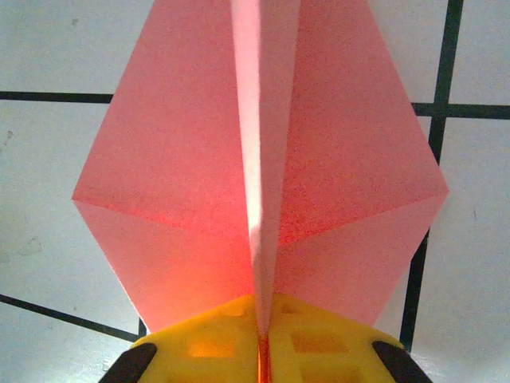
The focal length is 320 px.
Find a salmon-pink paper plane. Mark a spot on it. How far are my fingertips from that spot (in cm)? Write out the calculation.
Where the fingertips would meet: at (261, 311), depth ≈ 9.3 cm
Salmon-pink paper plane: at (225, 153), depth ≈ 9.6 cm
Forward = object depth - fingertip depth = 9.6 - 9.3 = 0.3 cm
Right of the fingertips ≈ -1.1 cm
Down from the fingertips ≈ -4.7 cm
Distance = √(forward² + right² + down²) = √(0.3² + (-1.1)² + (-4.7)²) = 4.8 cm
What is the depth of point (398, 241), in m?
0.094
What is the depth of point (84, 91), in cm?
13.3
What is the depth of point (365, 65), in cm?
9.4
